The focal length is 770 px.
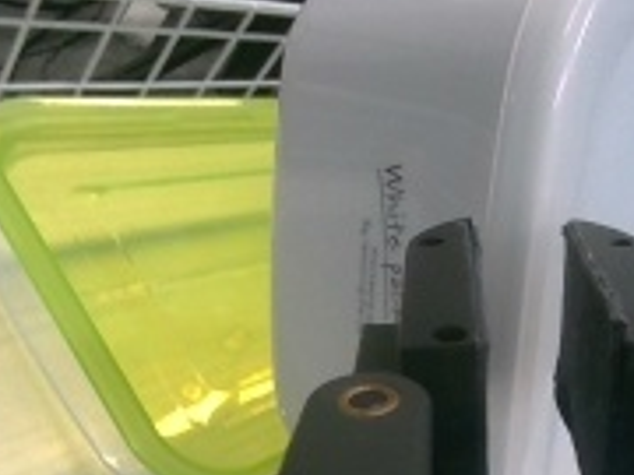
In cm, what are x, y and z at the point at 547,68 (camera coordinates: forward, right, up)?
(10.4, 3.2, 2.3)

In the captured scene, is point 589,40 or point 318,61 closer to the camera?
point 589,40

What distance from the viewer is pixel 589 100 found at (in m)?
0.107

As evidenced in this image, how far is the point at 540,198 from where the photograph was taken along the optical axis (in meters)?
0.104

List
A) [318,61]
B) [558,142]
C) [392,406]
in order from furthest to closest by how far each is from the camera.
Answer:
[318,61] → [558,142] → [392,406]

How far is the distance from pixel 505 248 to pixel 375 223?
4.3cm

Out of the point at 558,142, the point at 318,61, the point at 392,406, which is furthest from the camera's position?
the point at 318,61

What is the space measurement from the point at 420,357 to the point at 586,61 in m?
0.053

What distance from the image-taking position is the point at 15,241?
182 millimetres

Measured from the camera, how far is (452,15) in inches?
4.80

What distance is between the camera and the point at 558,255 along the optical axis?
109 millimetres

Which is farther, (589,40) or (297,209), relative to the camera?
(297,209)

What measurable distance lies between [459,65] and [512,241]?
0.098ft

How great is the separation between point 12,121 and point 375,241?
4.07 inches

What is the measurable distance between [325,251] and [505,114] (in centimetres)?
6.2

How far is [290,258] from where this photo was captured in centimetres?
16.6

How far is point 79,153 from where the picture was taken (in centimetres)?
21.8

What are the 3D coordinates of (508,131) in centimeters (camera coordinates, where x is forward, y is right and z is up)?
(10.6, 2.7, 1.5)

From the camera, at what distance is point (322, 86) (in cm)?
15.7

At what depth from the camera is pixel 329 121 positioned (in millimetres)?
156

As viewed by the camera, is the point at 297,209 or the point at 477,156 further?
the point at 297,209

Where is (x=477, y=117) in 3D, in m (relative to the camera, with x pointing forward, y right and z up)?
(0.115, 0.024, 0.018)
